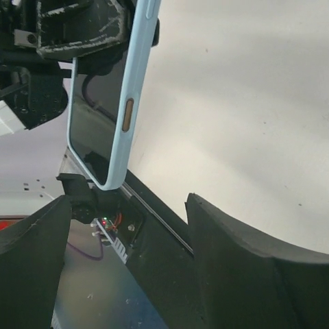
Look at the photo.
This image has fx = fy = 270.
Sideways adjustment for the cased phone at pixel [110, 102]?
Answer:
It comes to 1.1 centimetres left.
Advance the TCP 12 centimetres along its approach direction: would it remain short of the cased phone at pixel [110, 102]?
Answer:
no
